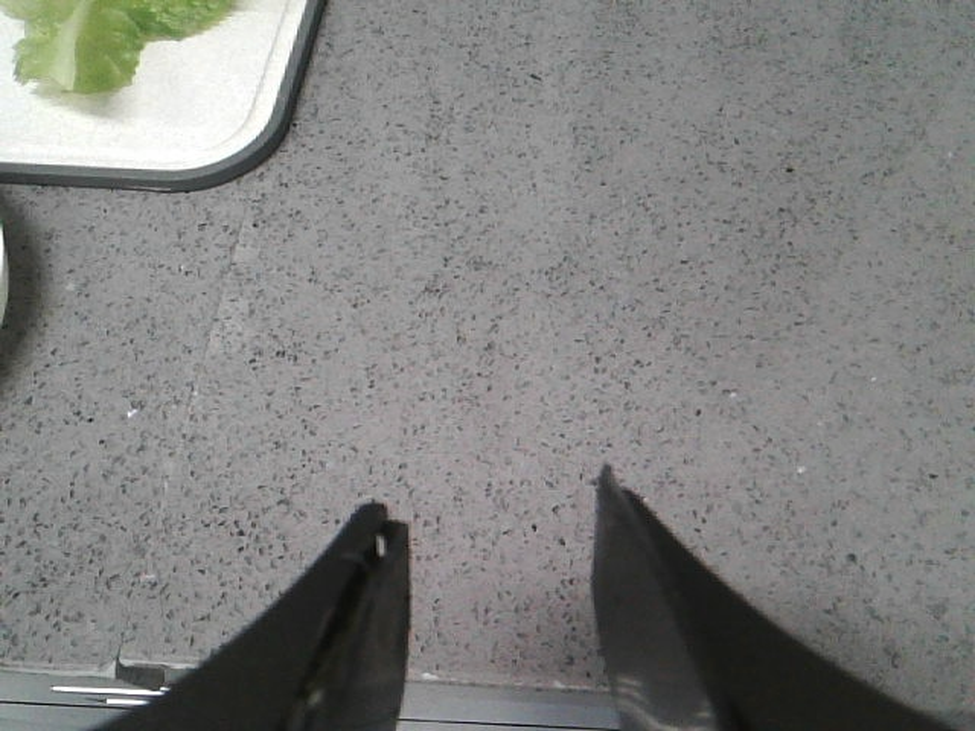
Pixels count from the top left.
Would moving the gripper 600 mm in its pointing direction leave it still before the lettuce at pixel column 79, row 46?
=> Nope
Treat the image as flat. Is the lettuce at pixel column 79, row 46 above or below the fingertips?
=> In the image, the lettuce at pixel column 79, row 46 is above the fingertips.
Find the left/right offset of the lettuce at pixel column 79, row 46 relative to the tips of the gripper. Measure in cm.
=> Roughly 18.6 cm to the left.
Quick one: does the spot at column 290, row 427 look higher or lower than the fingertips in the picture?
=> In the picture, the spot at column 290, row 427 appears higher than the fingertips.
